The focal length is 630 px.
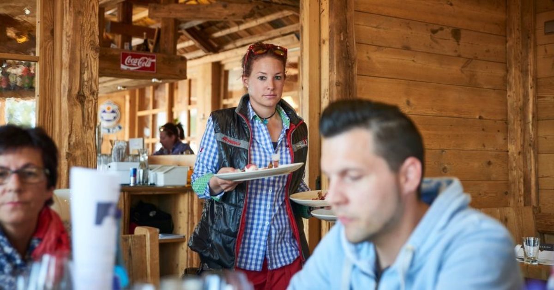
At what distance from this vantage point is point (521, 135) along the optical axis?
4605mm

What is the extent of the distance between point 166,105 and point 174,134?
4010 mm

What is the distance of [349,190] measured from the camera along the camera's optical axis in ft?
4.30

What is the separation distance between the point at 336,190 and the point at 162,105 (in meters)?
11.4

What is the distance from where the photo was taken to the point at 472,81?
14.5ft

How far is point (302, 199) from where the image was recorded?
2725 millimetres

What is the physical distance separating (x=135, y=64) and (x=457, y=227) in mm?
7104

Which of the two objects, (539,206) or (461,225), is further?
(539,206)

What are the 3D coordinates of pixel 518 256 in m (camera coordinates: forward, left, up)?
(2.81, -1.08, -0.49)

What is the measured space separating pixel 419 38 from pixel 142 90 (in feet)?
32.1

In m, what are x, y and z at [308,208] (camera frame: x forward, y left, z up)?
(2.76, -0.14, -0.28)

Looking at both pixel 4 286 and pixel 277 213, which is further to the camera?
pixel 277 213

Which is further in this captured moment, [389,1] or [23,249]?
[389,1]

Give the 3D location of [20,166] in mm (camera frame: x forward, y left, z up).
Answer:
(1547, 629, -51)

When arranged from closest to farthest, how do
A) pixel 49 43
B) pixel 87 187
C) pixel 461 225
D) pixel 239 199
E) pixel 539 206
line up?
1. pixel 87 187
2. pixel 461 225
3. pixel 239 199
4. pixel 49 43
5. pixel 539 206

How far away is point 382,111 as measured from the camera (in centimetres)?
136

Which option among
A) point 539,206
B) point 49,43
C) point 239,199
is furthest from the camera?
point 539,206

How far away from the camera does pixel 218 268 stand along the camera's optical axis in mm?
2562

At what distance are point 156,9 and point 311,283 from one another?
6.92m

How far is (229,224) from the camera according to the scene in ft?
8.47

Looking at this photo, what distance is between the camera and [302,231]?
274cm

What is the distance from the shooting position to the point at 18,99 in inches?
136

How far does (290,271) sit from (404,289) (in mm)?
1326
